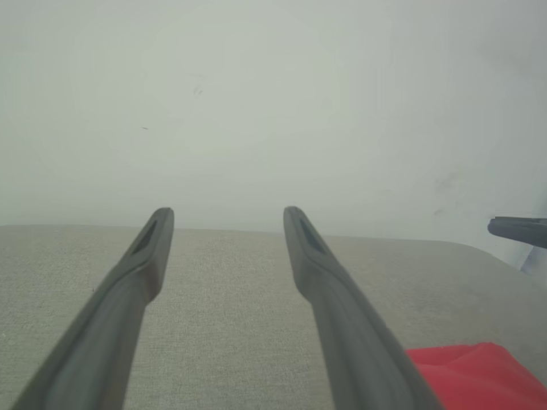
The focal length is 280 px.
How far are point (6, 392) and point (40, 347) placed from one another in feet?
0.145

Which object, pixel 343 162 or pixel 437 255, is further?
pixel 343 162

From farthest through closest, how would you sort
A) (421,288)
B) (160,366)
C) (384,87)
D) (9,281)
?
1. (384,87)
2. (421,288)
3. (9,281)
4. (160,366)

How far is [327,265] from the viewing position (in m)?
0.080

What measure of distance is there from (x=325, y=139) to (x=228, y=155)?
0.806 feet

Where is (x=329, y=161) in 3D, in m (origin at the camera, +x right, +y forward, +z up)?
(0.144, 0.742, 0.114)

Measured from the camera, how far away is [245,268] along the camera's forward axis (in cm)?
42.5

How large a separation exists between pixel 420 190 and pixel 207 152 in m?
0.624

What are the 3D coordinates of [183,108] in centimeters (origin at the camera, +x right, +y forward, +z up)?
(-19.7, 59.2, 21.4)

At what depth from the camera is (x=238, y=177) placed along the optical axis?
68.9 centimetres

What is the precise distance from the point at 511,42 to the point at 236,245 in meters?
0.868

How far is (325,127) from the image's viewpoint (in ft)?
2.301

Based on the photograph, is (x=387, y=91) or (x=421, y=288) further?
(x=387, y=91)

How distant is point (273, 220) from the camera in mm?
763

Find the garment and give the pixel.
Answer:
(479,376)

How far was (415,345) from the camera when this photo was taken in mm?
346

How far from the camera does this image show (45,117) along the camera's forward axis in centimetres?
52.1

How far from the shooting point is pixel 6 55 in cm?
45.9
